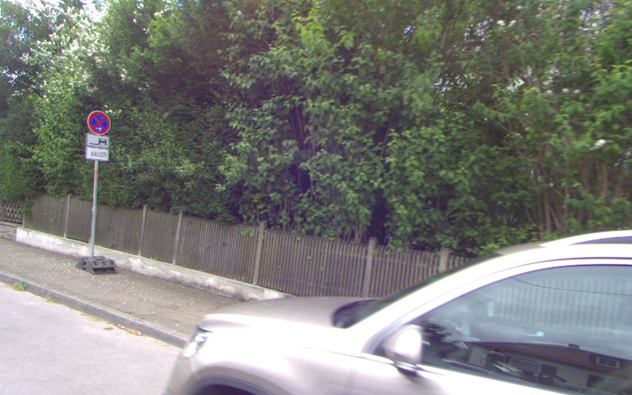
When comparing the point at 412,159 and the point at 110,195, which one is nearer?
the point at 412,159

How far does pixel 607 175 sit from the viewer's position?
4.39 m

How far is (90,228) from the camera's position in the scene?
9.06 m

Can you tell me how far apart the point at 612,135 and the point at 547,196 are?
2.90 ft

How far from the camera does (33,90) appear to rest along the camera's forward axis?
10.6 m

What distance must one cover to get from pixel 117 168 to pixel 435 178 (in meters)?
6.19

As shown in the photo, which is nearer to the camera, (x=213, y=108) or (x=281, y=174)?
(x=281, y=174)

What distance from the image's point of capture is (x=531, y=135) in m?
4.86

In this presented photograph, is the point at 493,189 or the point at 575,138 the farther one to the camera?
the point at 493,189

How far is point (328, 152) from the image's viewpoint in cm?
609

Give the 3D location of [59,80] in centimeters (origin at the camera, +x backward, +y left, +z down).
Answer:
(-919, 551, -242)

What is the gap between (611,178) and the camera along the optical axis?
15.2ft

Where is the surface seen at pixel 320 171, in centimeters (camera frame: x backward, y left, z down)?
(-586, -6, -34)

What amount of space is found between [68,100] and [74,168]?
4.73 feet

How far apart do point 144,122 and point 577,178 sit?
687 centimetres

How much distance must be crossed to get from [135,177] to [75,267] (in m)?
2.00

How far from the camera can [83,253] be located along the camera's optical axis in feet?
29.4

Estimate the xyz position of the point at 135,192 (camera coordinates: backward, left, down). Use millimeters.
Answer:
(-8336, 3558, -83)

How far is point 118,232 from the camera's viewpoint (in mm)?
8564

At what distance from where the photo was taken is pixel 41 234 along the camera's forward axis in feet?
32.2

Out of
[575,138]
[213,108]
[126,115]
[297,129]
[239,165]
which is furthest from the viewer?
[126,115]

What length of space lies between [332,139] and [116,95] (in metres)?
5.02

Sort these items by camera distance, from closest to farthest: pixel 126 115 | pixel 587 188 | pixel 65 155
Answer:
pixel 587 188 → pixel 126 115 → pixel 65 155
